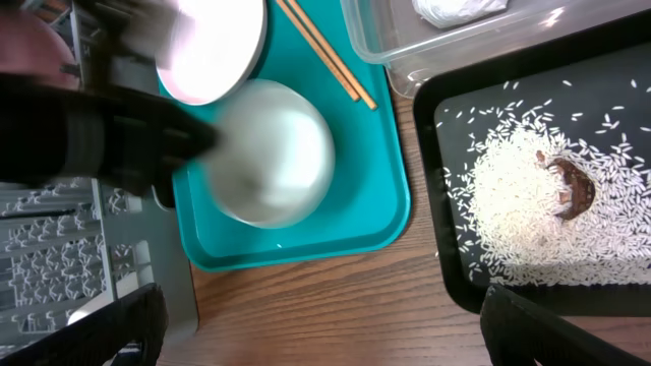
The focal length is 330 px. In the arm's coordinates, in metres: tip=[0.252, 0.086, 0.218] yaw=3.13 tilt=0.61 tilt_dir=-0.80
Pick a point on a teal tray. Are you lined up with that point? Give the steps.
Teal tray: pixel (356, 223)
Going straight down, the gripper lands at: (433, 221)
Offset right in the picture: about -0.077 m
Offset up in the picture: about -0.008 m
Picture right, in the arm's axes = (cos(yaw), sin(yaw)) = (cos(3.13), sin(3.13)) = (-1.000, 0.012)
Picture up, in the arm's axes = (-sin(yaw), cos(yaw)) = (-0.012, -1.000)
Move = offset right * picture right + offset up * picture up = -0.077 * (-1.000, 0.012) + (-0.008) * (-0.012, -1.000) = (0.077, 0.007) m
Target = tip + move = (0.252, 0.086) + (0.077, 0.007) = (0.329, 0.093) m
Distance to move = sqrt(0.077^2 + 0.007^2) = 0.077 m
Lined up (within 0.02 m)? 0.077 >= 0.02, so no
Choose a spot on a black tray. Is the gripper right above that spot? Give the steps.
Black tray: pixel (611, 300)
Going straight down, the gripper lands at: (433, 221)
Offset right in the picture: about 0.123 m
Offset up in the picture: about -0.050 m
Picture right, in the arm's axes = (cos(yaw), sin(yaw)) = (cos(3.13), sin(3.13)) = (-1.000, 0.012)
Picture up, in the arm's axes = (-sin(yaw), cos(yaw)) = (-0.012, -1.000)
Move = offset right * picture right + offset up * picture up = 0.123 * (-1.000, 0.012) + (-0.050) * (-0.012, -1.000) = (-0.122, 0.051) m
Target = tip + move = (0.252, 0.086) + (-0.122, 0.051) = (0.130, 0.137) m
Distance to move = sqrt((-0.122)^2 + 0.051^2) = 0.132 m
Lined up (within 0.02 m)? 0.132 >= 0.02, so no
